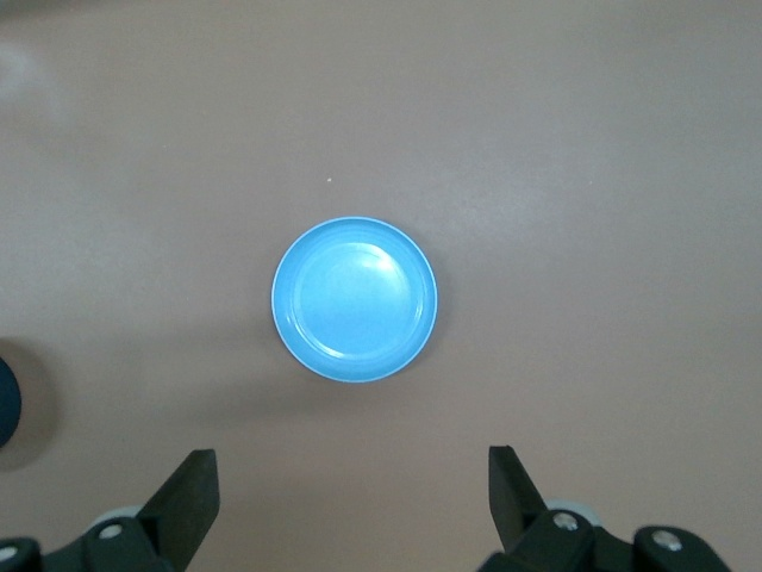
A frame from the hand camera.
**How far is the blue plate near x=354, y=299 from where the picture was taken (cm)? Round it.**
57

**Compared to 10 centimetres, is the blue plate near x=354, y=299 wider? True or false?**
True

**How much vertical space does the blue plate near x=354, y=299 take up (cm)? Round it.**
2

